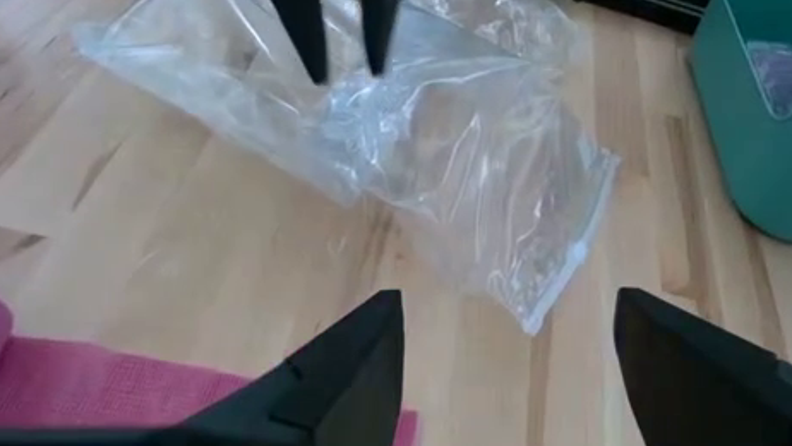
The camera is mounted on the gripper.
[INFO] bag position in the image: 429,146
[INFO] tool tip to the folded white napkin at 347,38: Not in frame.
